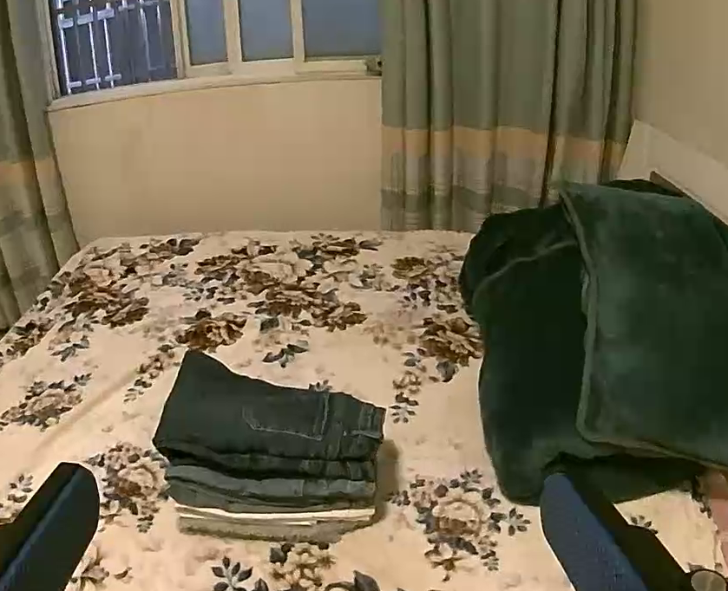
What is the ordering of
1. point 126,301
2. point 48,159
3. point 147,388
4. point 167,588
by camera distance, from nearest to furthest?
1. point 167,588
2. point 147,388
3. point 126,301
4. point 48,159

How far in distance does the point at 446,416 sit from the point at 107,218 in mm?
1576

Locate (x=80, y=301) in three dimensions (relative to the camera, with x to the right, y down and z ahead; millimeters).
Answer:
(-819, 13, 1376)

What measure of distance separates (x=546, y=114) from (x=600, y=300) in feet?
3.37

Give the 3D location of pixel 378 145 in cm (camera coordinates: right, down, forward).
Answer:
(5.6, -52.7, 180.5)

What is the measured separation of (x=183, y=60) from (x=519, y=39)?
121.3 centimetres

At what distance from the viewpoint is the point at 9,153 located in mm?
1625

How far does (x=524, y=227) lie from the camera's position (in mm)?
1141

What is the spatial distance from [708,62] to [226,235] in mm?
1596

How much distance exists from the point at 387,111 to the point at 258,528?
4.480ft

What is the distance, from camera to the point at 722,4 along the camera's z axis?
1015 mm

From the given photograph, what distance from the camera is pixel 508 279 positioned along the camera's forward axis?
104.1cm

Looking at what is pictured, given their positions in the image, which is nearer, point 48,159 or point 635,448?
point 635,448

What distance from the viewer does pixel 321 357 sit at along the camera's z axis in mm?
1176

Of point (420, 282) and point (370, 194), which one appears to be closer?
point (420, 282)

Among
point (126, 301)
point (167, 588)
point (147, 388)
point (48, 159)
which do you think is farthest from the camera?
point (48, 159)

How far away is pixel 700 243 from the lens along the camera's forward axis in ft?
2.92

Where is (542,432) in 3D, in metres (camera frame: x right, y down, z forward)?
(0.282, 0.212, 0.776)

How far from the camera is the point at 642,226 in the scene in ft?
3.04

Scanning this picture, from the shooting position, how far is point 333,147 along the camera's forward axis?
1.80 meters

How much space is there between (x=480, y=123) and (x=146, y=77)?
1.28m

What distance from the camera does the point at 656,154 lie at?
144.8 centimetres

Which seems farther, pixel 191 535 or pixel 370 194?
pixel 370 194
